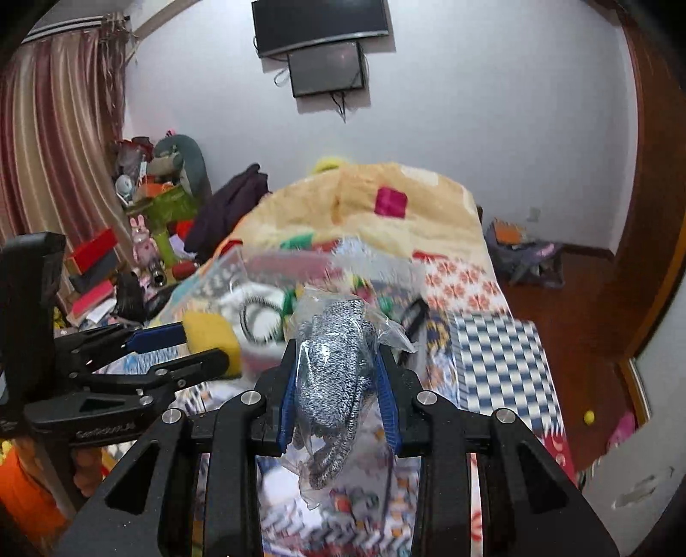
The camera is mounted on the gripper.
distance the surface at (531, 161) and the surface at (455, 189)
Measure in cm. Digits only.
97
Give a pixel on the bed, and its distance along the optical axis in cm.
(493, 343), 27cm
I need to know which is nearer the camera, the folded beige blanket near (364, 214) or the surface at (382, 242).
surface at (382, 242)
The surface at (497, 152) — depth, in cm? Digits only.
114
